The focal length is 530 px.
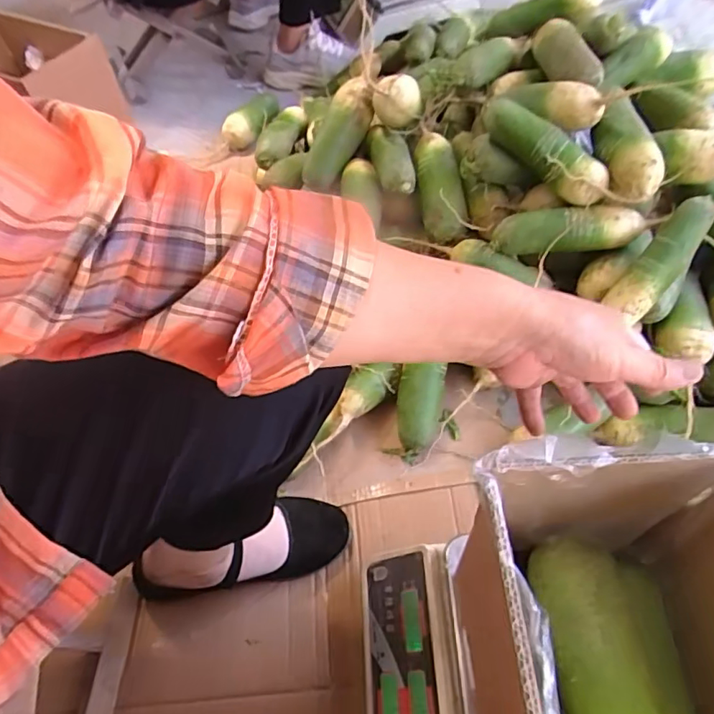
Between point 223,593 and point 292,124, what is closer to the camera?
point 223,593

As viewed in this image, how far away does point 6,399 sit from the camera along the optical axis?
38.3cm

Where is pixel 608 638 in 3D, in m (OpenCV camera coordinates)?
(0.152, 0.171, 0.322)

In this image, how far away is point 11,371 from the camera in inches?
15.13

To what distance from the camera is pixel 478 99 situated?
2.697 feet

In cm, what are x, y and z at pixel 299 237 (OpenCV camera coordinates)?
(-2.7, -5.7, 25.6)

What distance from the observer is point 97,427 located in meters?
0.358

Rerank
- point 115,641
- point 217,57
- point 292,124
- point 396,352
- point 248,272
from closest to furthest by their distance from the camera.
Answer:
point 248,272, point 396,352, point 115,641, point 292,124, point 217,57

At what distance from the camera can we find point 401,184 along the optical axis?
2.440 feet

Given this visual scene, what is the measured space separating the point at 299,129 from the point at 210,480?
812 millimetres

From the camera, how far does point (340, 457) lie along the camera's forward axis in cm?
70.9

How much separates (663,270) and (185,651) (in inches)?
26.72

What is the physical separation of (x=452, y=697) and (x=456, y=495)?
23.3 centimetres

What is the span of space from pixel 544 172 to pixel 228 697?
699 millimetres

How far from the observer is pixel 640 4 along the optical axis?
144.0 cm

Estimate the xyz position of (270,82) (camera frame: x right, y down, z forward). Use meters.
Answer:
(-0.202, -0.640, 1.245)

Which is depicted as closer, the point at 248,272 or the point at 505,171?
the point at 248,272

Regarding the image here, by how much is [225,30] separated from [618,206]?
49.34 inches

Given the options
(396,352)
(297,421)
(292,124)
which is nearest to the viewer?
(396,352)

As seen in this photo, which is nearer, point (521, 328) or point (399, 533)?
point (521, 328)

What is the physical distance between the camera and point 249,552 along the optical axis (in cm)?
57.4

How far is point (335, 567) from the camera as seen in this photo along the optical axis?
2.086 feet

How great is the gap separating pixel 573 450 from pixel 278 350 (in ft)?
0.586
